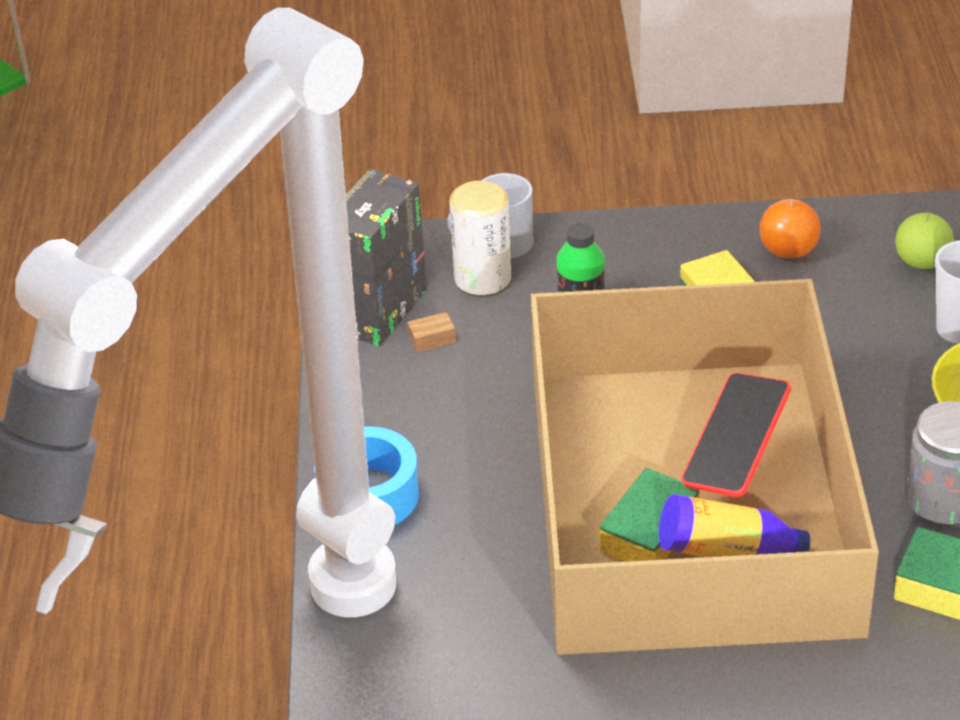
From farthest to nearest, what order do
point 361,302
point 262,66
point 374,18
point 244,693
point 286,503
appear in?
point 374,18, point 286,503, point 244,693, point 361,302, point 262,66

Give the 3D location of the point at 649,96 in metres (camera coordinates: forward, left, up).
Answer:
(3.773, -0.304, 0.473)

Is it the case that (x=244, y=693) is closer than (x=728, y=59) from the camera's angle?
Yes

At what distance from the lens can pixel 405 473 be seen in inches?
84.70

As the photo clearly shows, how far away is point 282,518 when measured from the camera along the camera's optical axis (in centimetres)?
307.2

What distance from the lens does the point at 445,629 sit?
2.055 meters

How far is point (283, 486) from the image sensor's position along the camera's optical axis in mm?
3122

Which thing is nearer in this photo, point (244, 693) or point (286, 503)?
point (244, 693)

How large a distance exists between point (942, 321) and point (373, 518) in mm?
722

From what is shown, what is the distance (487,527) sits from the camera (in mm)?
2156

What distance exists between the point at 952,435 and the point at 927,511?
3.63 inches

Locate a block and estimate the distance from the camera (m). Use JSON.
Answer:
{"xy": [431, 332], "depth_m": 2.354}

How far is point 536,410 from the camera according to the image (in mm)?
2285

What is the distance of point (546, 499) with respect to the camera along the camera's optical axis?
209.1 cm

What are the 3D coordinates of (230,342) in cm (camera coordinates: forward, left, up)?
(337.2, 40.0, 2.8)

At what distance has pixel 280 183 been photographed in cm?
368.8

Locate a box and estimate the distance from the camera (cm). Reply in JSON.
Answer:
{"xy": [385, 252], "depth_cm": 231.6}

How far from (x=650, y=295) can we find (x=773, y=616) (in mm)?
410

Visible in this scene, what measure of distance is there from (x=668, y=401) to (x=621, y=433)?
0.072m
